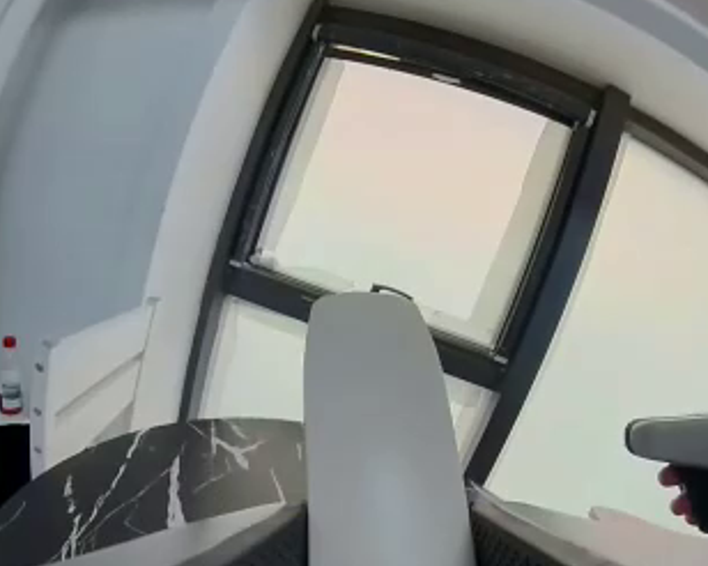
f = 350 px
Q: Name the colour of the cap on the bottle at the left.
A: Red.
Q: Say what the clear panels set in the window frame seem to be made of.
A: The panels in the window frame seem to be made of glass.
Q: From where the camera sits, does the spot at (387, 551) lie nearer than the surface at (534, 178)? True or false?
A: true
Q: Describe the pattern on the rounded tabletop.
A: White marble-like veins.
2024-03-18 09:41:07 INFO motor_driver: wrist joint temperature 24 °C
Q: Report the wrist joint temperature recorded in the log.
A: The wrist joint temperature recorded is 24 °C.
